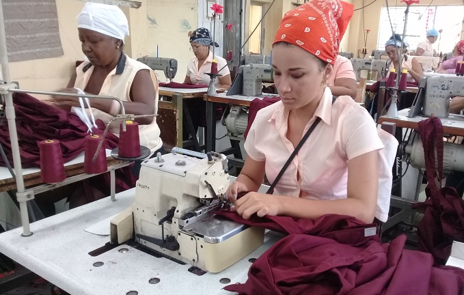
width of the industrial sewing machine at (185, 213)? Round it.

About 0.3 m

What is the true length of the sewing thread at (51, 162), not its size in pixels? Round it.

About 0.1 m

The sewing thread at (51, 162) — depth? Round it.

About 1.6 m

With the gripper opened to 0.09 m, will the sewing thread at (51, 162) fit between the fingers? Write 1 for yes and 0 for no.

1

